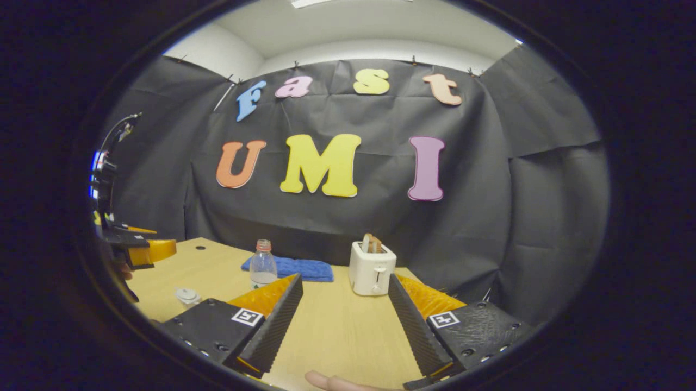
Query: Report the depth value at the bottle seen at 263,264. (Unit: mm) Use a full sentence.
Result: Measured from the camera, the bottle seen at 263,264 is 305 millimetres away.
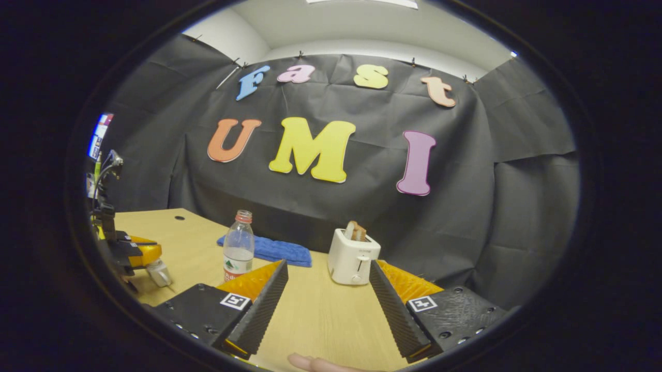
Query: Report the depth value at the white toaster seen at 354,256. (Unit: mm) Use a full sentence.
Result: Measured from the camera, the white toaster seen at 354,256 is 444 millimetres away.
